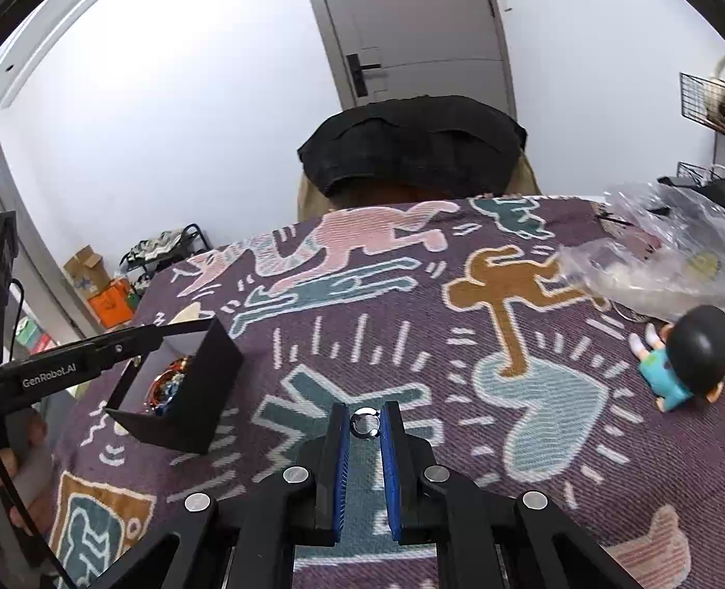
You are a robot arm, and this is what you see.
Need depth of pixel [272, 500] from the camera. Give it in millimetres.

Close to 60 millimetres.

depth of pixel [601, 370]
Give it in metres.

About 0.206 metres.

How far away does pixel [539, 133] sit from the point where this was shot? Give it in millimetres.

Pixel [539, 133] sits about 1209 millimetres away.

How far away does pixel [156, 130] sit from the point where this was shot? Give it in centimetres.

That's 140.4 centimetres.

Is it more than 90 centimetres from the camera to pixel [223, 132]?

yes

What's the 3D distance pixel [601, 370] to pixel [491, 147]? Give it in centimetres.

Around 50.5 centimetres.

